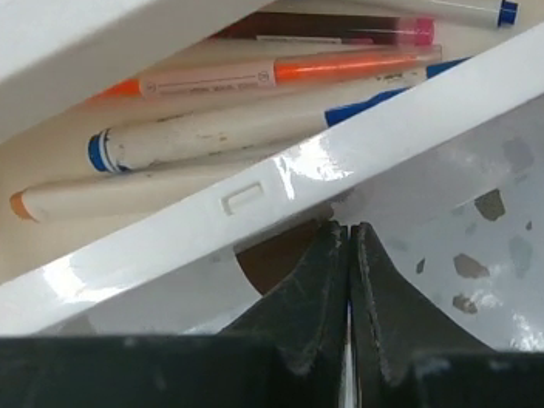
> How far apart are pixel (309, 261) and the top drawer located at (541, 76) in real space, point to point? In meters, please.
0.058
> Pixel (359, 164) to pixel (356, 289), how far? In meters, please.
0.029
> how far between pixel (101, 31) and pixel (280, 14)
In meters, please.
0.082
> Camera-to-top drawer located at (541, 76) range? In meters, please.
0.112
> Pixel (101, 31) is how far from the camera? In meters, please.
0.132
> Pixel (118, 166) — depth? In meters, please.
0.210
